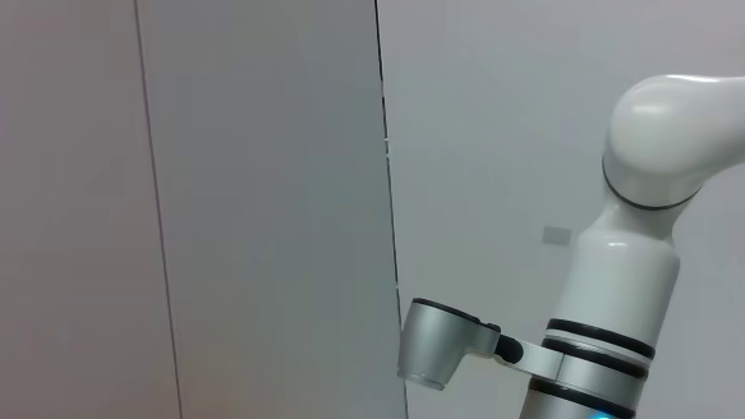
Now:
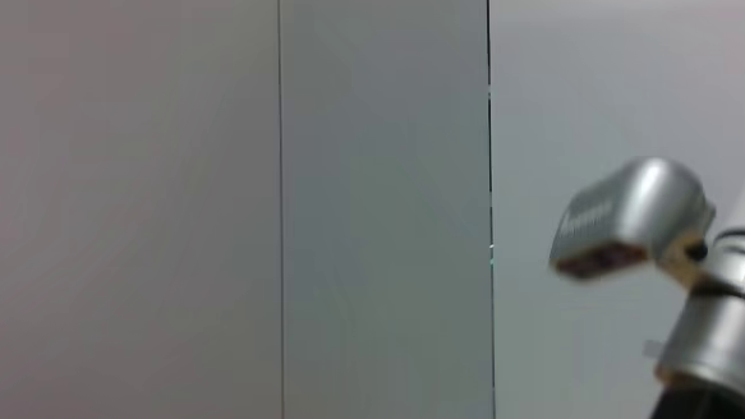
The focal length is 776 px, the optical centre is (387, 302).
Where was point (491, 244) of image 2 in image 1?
[386, 137]
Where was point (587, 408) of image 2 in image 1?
[490, 299]
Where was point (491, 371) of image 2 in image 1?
[393, 269]
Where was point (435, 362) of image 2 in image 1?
[335, 265]
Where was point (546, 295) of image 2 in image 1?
[445, 187]
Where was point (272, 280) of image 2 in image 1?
[146, 189]
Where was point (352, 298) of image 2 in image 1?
[239, 203]
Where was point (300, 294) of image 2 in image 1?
[180, 203]
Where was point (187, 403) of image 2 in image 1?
[60, 332]
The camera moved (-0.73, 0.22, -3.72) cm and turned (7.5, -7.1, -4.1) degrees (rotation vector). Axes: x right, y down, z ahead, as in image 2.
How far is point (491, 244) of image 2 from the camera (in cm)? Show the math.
Same point in image 1: (386, 137)
Lens distortion: small
Corrected for the turn = (386, 137) rotated by (-7.5, 7.1, 4.1) degrees = (490, 244)
Parallax in x = 490 − 491 = -1 px, too small to triangulate
Depth ≈ 99.1 cm
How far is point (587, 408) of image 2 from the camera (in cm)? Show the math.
Same point in image 1: (490, 299)
Lens distortion: small
Corrected for the turn = (490, 299) rotated by (-7.5, 7.1, 4.1) degrees = (588, 414)
Parallax in y = 414 − 408 = 6 px, too small to triangulate
Depth ≈ 93.2 cm
